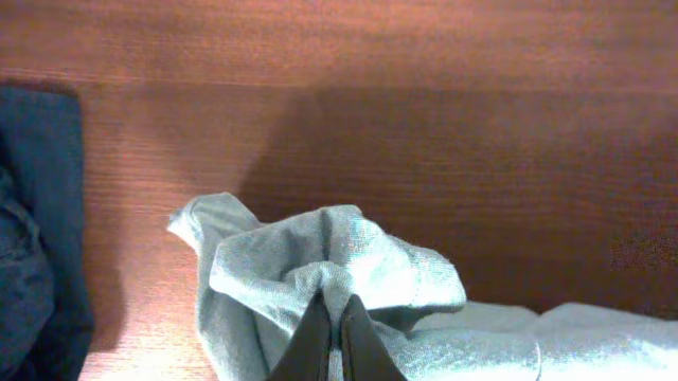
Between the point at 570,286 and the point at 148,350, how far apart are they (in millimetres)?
358

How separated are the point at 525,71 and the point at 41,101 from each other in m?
0.374

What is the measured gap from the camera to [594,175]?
0.896ft

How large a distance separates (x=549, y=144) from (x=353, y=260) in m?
0.239

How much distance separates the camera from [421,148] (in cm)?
27.2

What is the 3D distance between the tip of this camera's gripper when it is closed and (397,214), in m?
0.188

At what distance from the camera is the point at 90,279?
0.928 feet

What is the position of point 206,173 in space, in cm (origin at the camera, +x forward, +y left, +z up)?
(27.5, 10.7, 1.5)

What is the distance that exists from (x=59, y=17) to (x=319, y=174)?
0.770ft

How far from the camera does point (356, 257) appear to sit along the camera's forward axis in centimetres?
10.6

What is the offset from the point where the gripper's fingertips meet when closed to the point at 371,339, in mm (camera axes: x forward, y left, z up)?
(-27, -7, 4)

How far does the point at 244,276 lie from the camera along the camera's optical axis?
4.10 inches

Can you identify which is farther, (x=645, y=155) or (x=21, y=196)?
(x=645, y=155)

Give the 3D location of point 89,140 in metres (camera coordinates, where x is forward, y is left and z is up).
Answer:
(0.273, 0.201, 0.041)

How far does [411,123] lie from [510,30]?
10.3cm

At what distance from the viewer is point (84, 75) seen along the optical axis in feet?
0.879

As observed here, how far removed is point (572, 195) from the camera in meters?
0.275

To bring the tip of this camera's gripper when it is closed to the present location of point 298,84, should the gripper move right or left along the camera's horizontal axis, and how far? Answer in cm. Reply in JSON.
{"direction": "left", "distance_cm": 3.2}

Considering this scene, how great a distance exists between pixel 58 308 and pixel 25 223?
8.3 centimetres

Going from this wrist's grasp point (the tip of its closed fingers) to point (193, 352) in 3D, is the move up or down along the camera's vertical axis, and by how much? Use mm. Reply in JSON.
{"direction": "down", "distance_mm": 103}

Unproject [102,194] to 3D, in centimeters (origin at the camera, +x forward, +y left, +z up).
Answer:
(27.7, 19.3, -0.2)

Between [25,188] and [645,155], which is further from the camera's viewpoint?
[645,155]

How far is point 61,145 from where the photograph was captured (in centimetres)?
26.1

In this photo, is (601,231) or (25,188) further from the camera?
(601,231)

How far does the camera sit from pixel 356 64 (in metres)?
0.266
